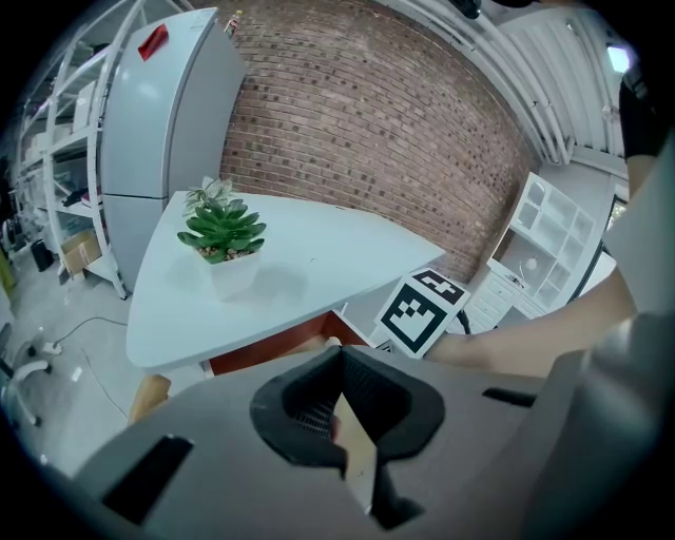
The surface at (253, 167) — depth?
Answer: 91.6 cm.
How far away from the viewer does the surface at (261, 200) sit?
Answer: 50.4 cm.
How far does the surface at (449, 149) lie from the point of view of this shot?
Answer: 99.9 cm.
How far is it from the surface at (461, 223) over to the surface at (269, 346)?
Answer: 191.4 cm.
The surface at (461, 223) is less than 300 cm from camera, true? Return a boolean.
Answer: True
